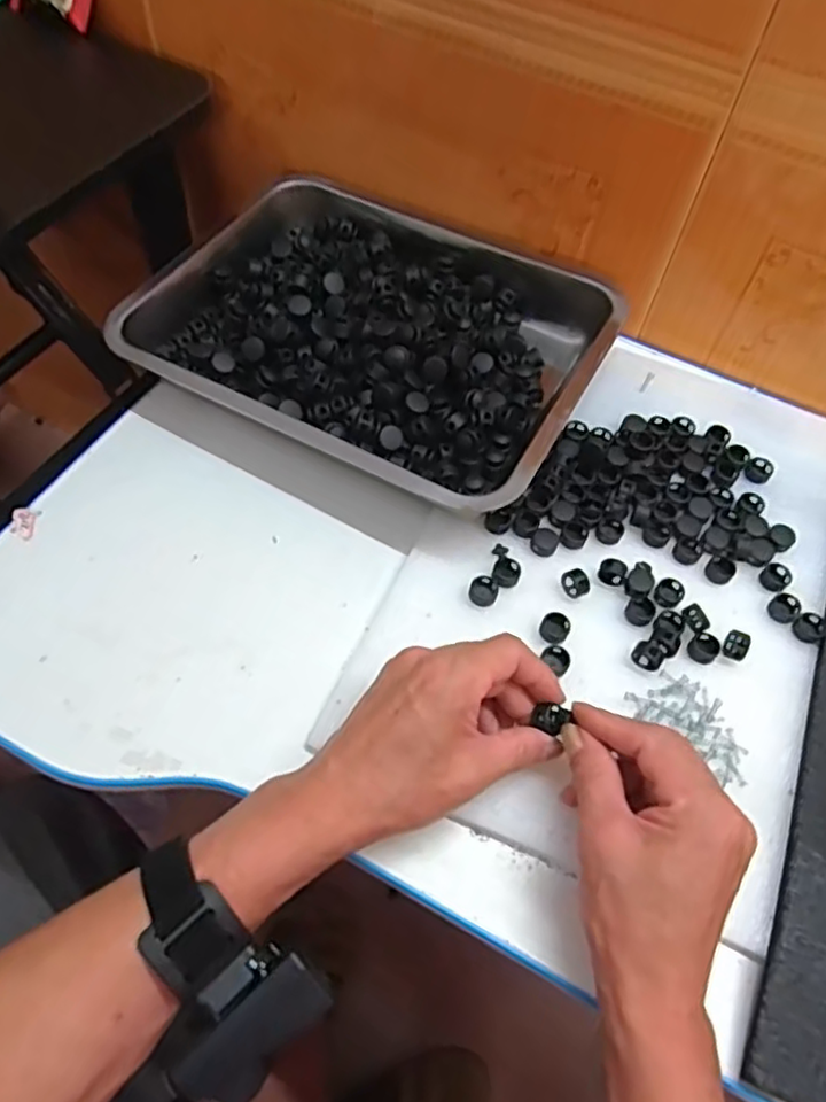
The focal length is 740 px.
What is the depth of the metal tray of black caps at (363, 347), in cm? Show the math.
Edges: (122, 302), (528, 486)
Actual span ≈ 32.3 cm
Span in pixels = sqrt((528 - 122)^2 + (486 - 302)^2) = 446 px
Depth = focal length * actual span / span in pixels = 740 * 32.3 / 446 = 53.6 cm
